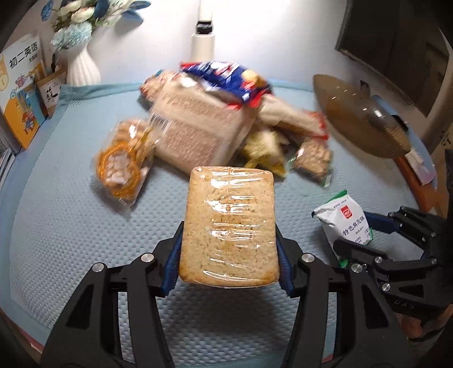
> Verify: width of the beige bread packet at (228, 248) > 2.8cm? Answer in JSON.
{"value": true}
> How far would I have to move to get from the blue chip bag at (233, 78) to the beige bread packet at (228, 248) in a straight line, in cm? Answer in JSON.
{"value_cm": 17.5}
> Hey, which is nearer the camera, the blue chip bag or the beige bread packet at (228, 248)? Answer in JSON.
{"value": "beige bread packet"}
